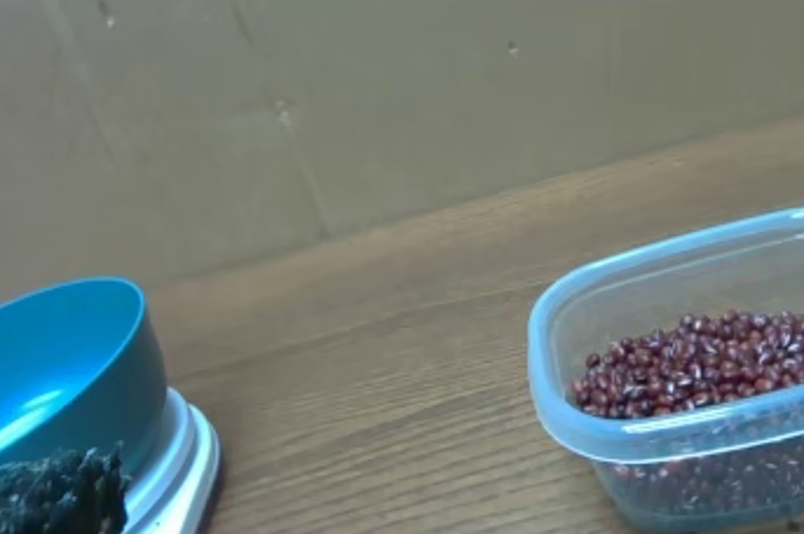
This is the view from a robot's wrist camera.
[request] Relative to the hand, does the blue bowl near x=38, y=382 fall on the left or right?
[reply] left
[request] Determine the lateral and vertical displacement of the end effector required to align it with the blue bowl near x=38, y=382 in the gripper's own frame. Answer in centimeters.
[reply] left: 26.0 centimeters, then down: 19.4 centimeters
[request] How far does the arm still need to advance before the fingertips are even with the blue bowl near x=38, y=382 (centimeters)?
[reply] 27.6 centimeters
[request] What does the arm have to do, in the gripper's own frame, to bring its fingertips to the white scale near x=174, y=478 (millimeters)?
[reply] left: 156 millimeters, then down: 198 millimeters, then forward: 207 millimeters
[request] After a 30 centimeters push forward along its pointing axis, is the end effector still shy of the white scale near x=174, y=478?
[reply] no
